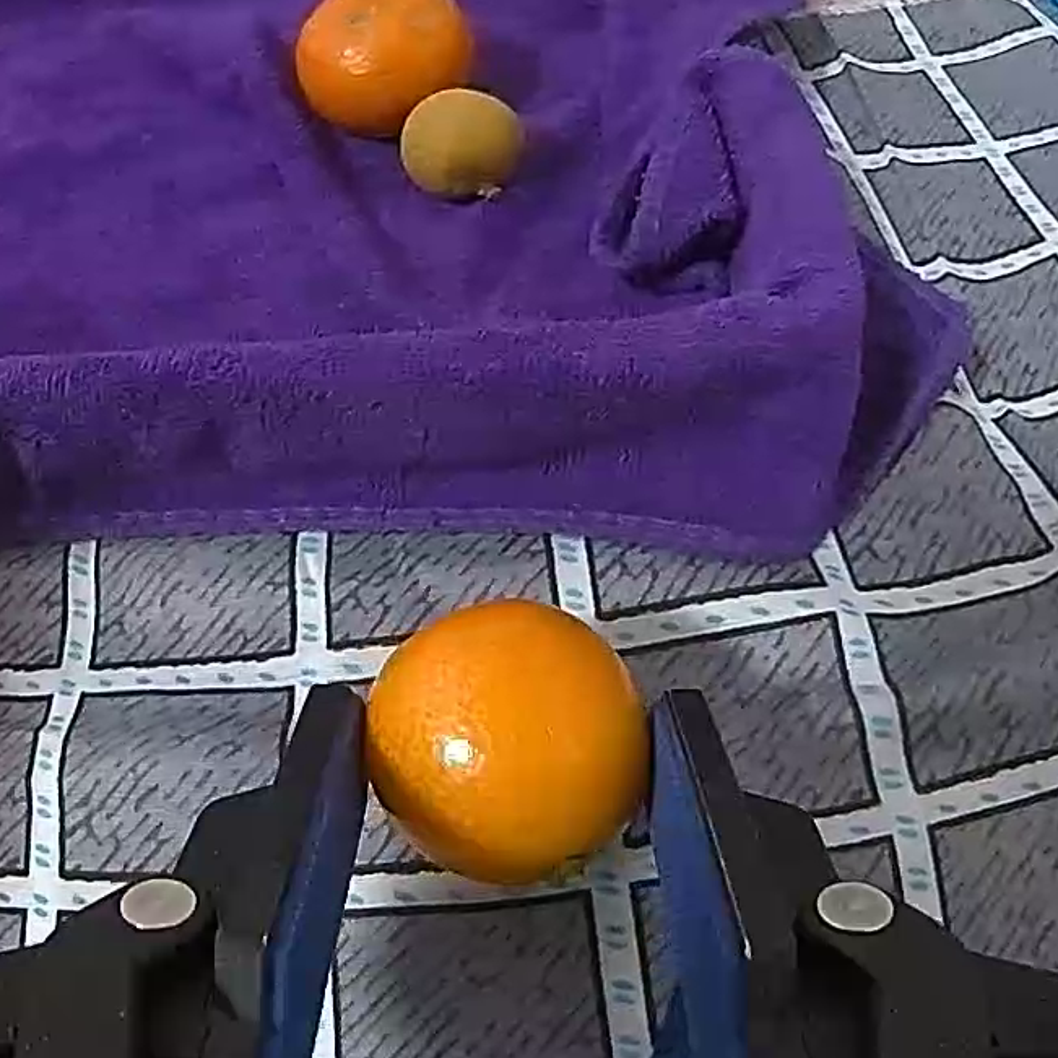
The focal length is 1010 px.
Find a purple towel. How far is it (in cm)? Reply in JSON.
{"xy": [103, 291], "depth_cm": 20.0}
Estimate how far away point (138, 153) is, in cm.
22.8
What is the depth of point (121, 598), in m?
0.16
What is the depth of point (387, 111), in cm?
21.4
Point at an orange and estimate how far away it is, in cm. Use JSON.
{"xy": [501, 738], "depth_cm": 10.5}
